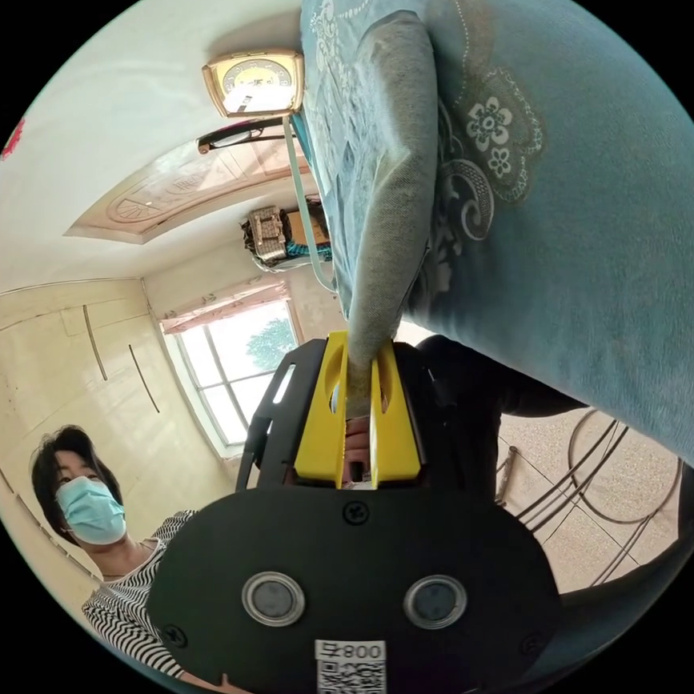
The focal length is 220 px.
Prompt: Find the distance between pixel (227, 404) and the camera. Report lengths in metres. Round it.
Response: 3.76 m

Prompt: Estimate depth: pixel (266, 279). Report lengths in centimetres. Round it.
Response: 295 cm

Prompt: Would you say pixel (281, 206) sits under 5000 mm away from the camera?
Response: Yes

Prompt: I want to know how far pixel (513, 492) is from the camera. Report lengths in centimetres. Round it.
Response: 83 cm

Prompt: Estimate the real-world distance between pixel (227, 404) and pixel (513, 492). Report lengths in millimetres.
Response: 4247 mm

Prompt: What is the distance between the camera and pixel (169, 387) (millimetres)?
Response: 2990 mm

